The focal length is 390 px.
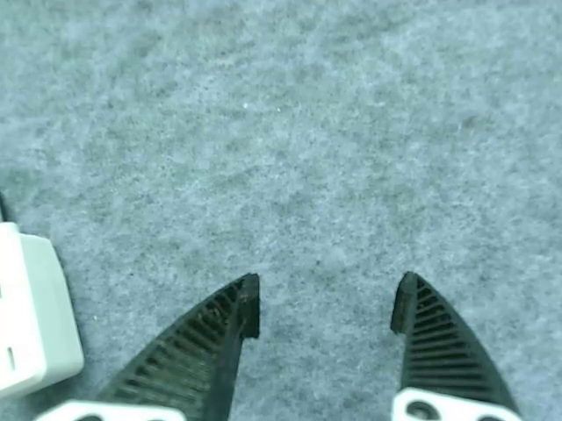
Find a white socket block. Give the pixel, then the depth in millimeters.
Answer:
[26,307], 120 millimeters

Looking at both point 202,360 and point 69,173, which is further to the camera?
point 69,173

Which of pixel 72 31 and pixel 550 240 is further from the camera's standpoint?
pixel 72 31

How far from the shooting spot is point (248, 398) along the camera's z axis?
0.131 m

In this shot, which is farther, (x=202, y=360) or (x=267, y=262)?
(x=267, y=262)

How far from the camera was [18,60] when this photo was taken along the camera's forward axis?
0.154m

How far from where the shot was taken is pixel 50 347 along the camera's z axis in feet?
0.398

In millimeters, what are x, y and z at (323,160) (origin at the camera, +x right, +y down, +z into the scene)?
(11, -18, 139)

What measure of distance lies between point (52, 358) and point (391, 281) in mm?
109

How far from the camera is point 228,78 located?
146 millimetres

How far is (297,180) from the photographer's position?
0.457 feet

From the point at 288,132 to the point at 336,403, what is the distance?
0.093m

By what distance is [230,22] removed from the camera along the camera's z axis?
0.149 meters

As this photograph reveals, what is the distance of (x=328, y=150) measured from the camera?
0.140 meters

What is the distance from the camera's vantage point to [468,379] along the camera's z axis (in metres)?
0.083

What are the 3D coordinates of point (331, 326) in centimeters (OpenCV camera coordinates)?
(1.3, 3.9, 13.2)

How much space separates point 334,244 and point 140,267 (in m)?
0.069

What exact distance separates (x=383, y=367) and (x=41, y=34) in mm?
177
